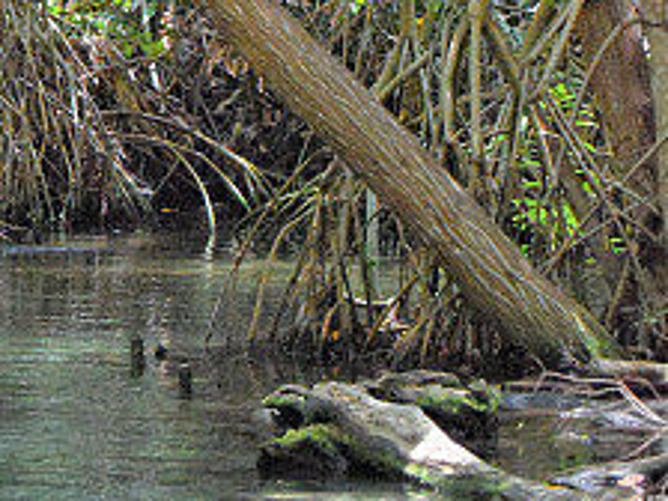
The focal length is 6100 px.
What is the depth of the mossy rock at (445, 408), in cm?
1590.6
